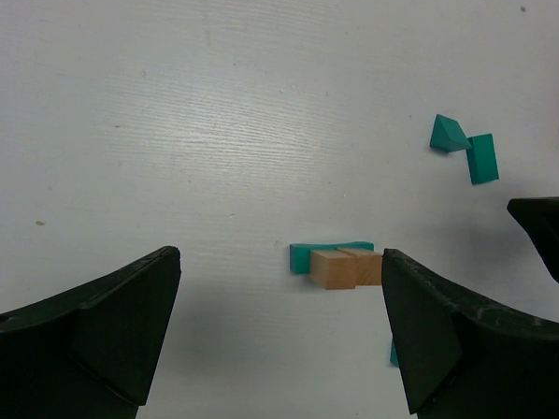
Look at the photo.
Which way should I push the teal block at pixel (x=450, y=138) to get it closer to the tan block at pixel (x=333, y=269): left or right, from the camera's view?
left

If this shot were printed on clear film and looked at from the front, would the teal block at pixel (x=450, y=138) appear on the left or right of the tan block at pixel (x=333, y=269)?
right

